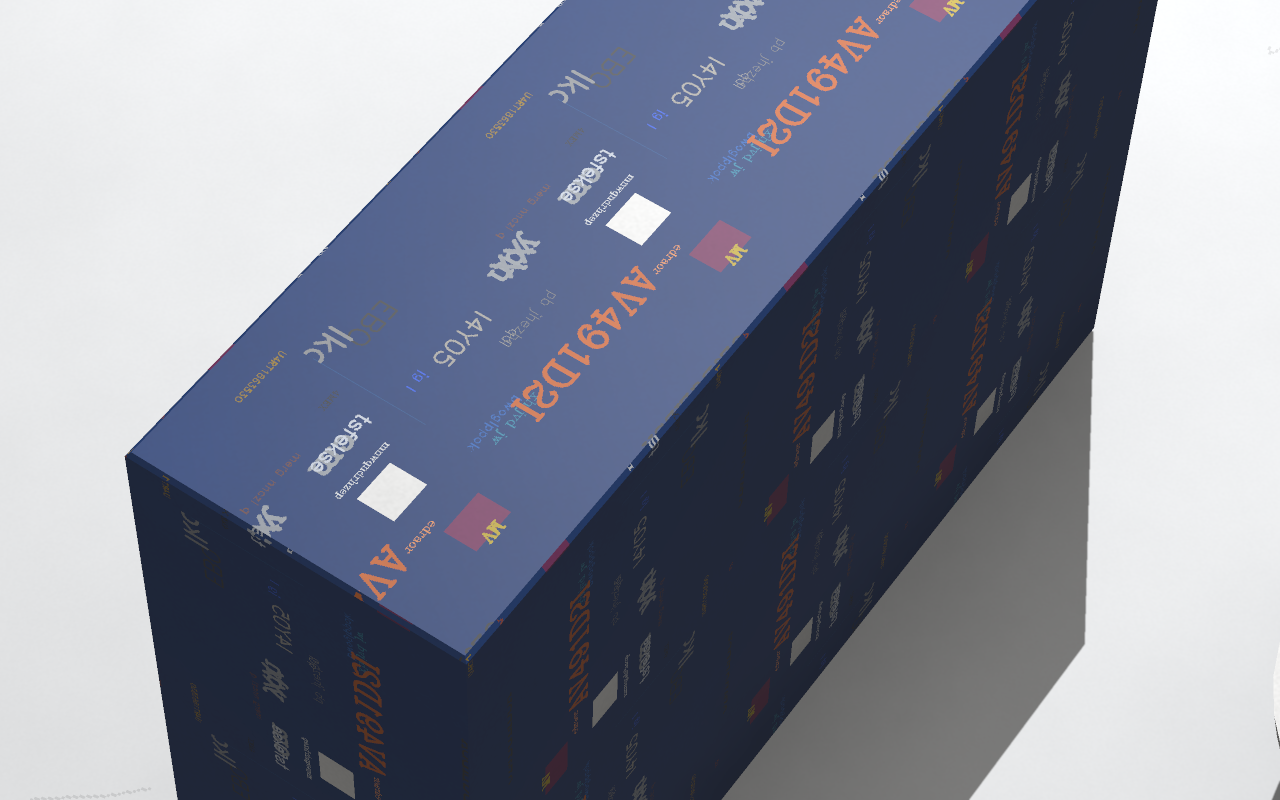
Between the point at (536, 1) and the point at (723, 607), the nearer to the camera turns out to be the point at (723, 607).
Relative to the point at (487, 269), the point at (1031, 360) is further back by one hundred fifty-eight millimetres.
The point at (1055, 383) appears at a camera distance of seven hundred ninety-nine millimetres.
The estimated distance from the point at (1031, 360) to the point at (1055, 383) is twenty-six millimetres.
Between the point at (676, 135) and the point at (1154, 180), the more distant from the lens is the point at (1154, 180).
